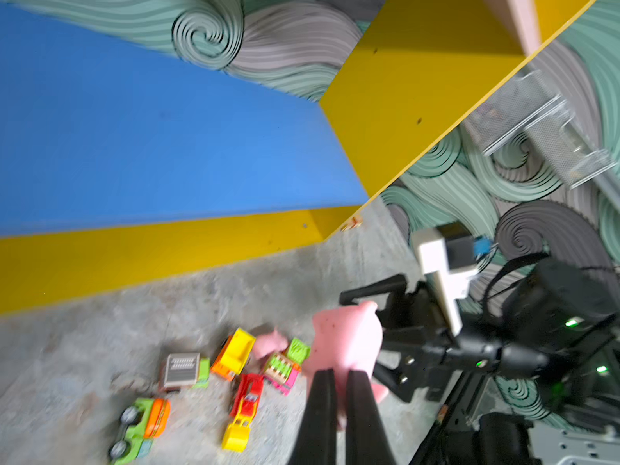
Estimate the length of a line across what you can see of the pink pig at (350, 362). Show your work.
True size ~ 2.5 cm
Edges: (310, 354), (373, 367)
Size in pixels = sqrt((373 - 310)**2 + (367 - 354)**2) = 64 px
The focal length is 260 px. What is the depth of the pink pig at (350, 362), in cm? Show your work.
Depth = focal length * true size / size in pixels = 260 * 2.5 / 64 = 10.2 cm
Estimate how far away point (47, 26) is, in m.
0.227
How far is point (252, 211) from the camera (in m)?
0.281
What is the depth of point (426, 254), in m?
0.227
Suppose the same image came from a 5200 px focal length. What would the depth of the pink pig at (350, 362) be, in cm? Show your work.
Depth = focal length * true size / size in pixels = 5200 * 2.5 / 64 = 203.1 cm
